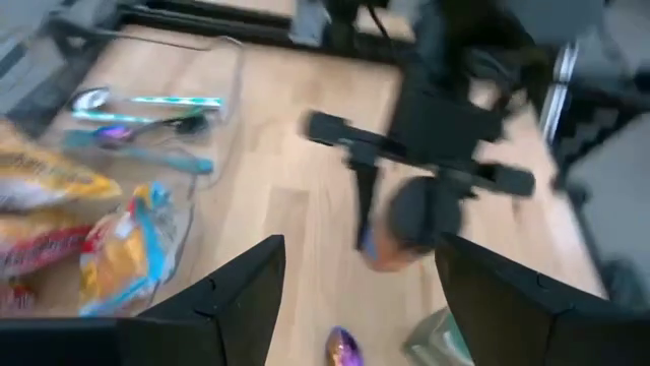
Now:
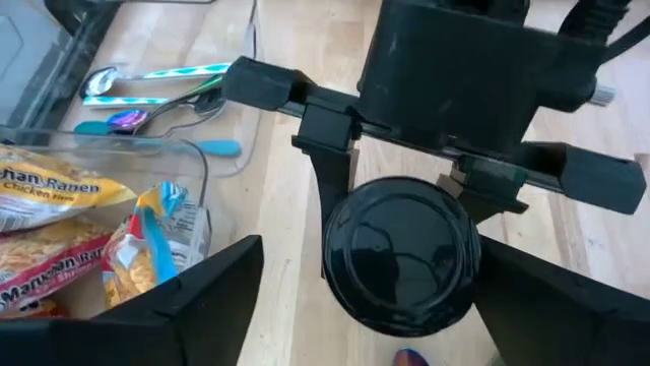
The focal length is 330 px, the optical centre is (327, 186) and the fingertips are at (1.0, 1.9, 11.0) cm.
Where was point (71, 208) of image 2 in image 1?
[65, 196]
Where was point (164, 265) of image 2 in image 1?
[151, 243]
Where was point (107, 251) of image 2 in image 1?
[96, 232]
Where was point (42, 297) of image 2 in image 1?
[23, 273]
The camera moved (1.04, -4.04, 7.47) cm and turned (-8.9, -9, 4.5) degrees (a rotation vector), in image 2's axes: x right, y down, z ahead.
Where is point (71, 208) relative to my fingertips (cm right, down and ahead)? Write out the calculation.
Match in image 1: (65, 196)
Lens distortion: small
With the camera's turn undone = (65, 196) rotated by (8.9, 9, -4.5) degrees = (140, 163)
Parallax in x = 140 - 71 = 69 px
Pixels from centre = 140 - 327 = -187 px
Depth = (focal length * move right - pixels from centre * move ahead) / parallax = (330 * 1.04 - (-187) * 7.47) / 69 = (343.2 - (-1396.89)) / 69 = 1740.09 / 69 = 25.2 cm
Right of the camera ≈ -19.8 cm
Down from the camera ≈ 1.7 cm
From the fingertips = (right, down, depth) - fingertips = (-19.8, 1.7, 25.2) - (1.0, 1.9, 11.0) = (-20.8, -0.2, 14.2) cm
Between the fingers? no
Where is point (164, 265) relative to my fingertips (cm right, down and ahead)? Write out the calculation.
Match in image 1: (151, 243)
Lens distortion: small
With the camera's turn undone = (151, 243) rotated by (8.9, 9, -4.5) degrees = (218, 200)
Parallax in y = 200 - 265 = -65 px
Pixels from centre = 200 - 186 = 14 px
Depth = (focal length * move down - pixels from centre * move ahead) / parallax = (330 * (-4.04) - 14 * 7.47) / (-65) = (-1333.2 - 104.58) / (-65) = -1437.78 / (-65) = 22.1 cm
Right of the camera ≈ -11.1 cm
Down from the camera ≈ 5.4 cm
From the fingertips = (right, down, depth) - fingertips = (-11.1, 5.4, 22.1) - (1.0, 1.9, 11.0) = (-12.1, 3.5, 11.1) cm
Between the fingers? no
